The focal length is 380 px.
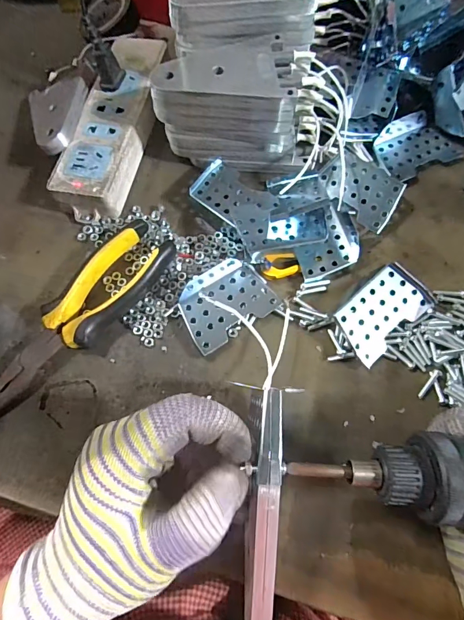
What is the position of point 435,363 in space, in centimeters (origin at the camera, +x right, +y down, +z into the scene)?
(14.2, 3.7, 26.9)

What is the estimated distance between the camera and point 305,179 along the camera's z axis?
1.059ft

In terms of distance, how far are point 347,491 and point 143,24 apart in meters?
0.466

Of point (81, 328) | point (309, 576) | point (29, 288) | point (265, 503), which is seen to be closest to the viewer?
point (265, 503)

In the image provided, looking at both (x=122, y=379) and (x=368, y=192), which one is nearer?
(x=122, y=379)

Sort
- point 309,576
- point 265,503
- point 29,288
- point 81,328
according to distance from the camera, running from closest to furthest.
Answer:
point 265,503 → point 309,576 → point 81,328 → point 29,288

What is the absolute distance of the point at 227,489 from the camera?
166 mm

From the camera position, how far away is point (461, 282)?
0.298 metres

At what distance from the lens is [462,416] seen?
206 mm

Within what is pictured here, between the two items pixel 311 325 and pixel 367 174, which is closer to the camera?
pixel 311 325

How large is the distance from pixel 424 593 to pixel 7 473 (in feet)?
0.879

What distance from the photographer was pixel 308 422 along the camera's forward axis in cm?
26.0

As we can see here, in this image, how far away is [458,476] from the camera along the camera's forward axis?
0.577ft

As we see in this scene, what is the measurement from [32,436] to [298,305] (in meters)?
0.210

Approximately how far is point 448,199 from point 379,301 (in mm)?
125

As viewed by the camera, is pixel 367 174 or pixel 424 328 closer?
pixel 424 328

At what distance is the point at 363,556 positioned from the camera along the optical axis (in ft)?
0.763

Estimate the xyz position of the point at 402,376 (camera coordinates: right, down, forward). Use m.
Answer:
(0.121, 0.047, 0.273)

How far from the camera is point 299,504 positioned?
0.800ft

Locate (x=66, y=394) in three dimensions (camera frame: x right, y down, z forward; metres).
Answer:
(-0.117, 0.059, 0.272)

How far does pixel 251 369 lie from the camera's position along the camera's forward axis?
27.6 cm

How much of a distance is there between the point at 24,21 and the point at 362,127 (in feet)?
1.340

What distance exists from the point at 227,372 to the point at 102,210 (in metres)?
0.165
